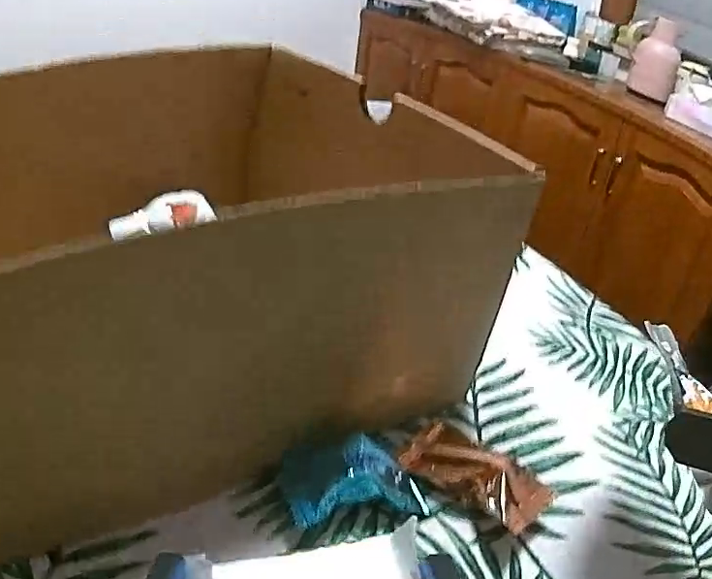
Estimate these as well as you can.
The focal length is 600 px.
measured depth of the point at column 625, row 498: 0.25 m
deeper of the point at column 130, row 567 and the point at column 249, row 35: The point at column 249, row 35
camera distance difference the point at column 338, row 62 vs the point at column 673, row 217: 0.96 m
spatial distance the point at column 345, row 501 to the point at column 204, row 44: 1.99 m
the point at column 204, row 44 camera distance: 1.89 m
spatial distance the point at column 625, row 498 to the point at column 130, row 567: 0.22 m
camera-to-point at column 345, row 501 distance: 0.21 m
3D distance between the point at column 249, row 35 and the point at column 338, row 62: 0.39 m
